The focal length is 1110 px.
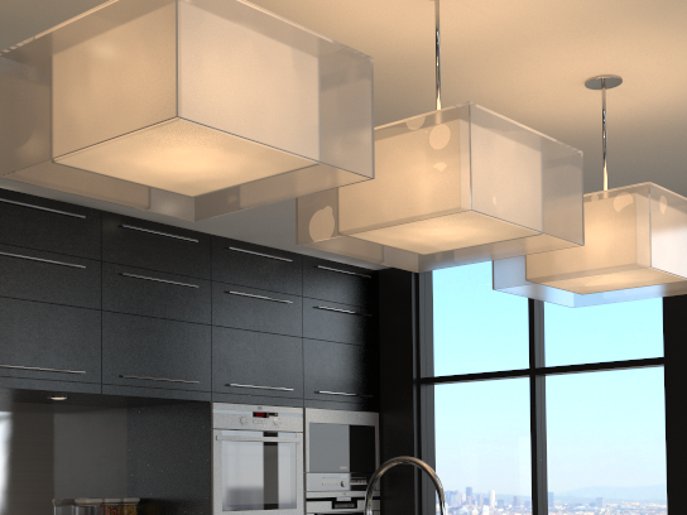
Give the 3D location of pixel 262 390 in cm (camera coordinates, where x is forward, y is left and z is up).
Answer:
(603, 44, -72)

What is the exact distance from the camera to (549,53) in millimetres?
3610

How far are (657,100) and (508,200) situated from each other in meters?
1.52

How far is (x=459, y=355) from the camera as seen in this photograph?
21.8ft

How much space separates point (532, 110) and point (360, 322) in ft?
9.38

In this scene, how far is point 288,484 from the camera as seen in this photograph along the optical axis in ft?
20.0

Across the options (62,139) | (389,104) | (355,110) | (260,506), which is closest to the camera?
(62,139)

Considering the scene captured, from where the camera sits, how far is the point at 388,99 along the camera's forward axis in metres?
3.98

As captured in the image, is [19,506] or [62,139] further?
[19,506]

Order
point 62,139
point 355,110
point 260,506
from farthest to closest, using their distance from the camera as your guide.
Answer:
1. point 260,506
2. point 355,110
3. point 62,139

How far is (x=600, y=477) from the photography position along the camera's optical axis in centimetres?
593

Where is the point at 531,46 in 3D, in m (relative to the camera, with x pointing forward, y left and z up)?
(3.55, -0.57, 0.63)

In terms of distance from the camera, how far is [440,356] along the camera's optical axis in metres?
6.72

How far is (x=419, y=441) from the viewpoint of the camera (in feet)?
21.8

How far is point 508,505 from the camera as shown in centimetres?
626

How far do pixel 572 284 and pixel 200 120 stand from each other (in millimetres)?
2092

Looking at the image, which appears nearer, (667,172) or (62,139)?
(62,139)

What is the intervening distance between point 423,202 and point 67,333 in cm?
283

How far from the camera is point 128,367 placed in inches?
210

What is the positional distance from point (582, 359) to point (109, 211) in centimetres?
264

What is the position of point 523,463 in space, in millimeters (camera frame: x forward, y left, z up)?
(6242, -1019, -1161)

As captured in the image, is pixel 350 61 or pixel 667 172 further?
pixel 667 172

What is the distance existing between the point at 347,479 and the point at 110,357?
1.87 meters
